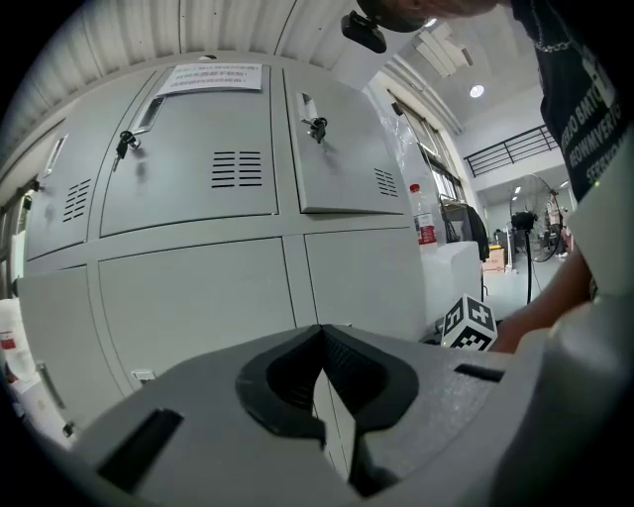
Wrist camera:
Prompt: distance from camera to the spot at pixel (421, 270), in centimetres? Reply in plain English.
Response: The z-distance from the camera to the spot at pixel (421, 270) is 32.5 cm.

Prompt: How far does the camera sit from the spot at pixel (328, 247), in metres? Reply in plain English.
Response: Seen from the camera, the spot at pixel (328, 247) lies at a depth of 0.222 m.

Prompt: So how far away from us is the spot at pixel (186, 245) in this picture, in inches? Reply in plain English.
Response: In this image, the depth of the spot at pixel (186, 245) is roughly 5.7 in.

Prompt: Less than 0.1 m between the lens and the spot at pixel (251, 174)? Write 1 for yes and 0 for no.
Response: 0

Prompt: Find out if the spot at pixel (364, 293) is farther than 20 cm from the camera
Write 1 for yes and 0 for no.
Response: 1

